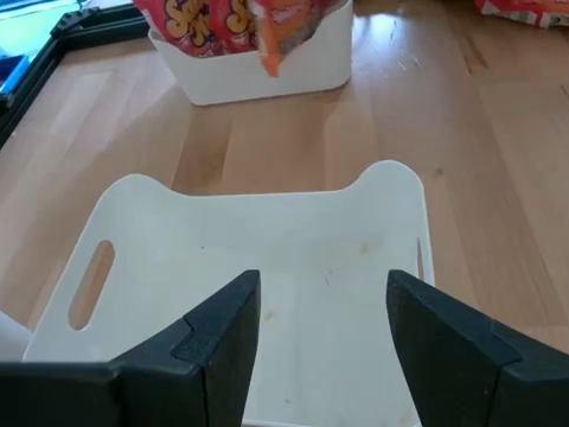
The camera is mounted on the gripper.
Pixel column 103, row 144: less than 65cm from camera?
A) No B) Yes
B) Yes
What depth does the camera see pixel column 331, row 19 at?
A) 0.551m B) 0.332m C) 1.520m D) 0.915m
B) 0.332m
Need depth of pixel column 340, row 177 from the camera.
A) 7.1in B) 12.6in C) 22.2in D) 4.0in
B) 12.6in
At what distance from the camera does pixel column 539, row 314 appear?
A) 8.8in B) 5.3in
A) 8.8in
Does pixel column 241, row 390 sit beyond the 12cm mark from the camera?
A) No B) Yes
A) No
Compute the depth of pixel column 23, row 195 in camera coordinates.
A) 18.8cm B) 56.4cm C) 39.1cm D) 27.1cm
C) 39.1cm
